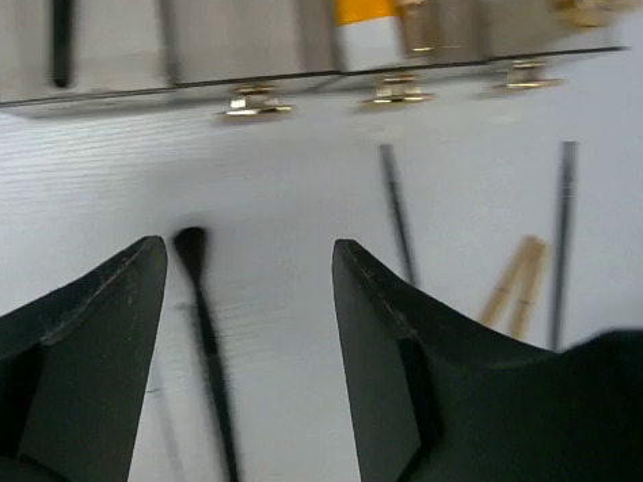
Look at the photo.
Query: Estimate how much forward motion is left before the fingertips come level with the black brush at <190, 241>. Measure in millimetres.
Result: 82
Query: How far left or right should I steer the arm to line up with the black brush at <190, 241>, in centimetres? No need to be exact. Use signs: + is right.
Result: -4
